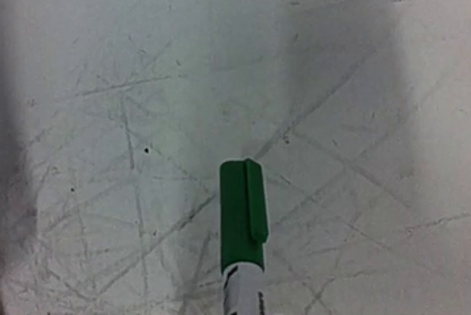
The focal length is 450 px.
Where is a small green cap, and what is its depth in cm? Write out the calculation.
Position in the image: (241, 178)
Opposite edges: (221, 215), (266, 214)
Size in the image = √((266 - 221)² + (215 - 214)²) = 45 px
Physical size ≈ 1.2 cm
Depth = focal length × physical size / size in the image = 450 × 1.2 / 45 = 12.0 cm
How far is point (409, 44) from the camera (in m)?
0.172
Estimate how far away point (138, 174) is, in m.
0.178
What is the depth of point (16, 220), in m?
0.183
